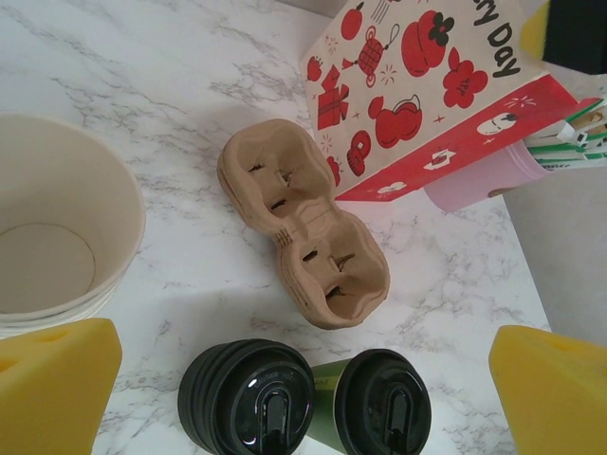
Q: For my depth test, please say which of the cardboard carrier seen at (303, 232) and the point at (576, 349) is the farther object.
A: the cardboard carrier seen at (303, 232)
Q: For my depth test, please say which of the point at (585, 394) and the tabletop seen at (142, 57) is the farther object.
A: the tabletop seen at (142, 57)
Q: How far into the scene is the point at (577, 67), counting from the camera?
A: approximately 23.1 centimeters
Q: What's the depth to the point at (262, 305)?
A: approximately 37.9 centimeters
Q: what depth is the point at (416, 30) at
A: approximately 35.0 centimeters
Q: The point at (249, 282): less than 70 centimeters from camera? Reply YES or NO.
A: YES
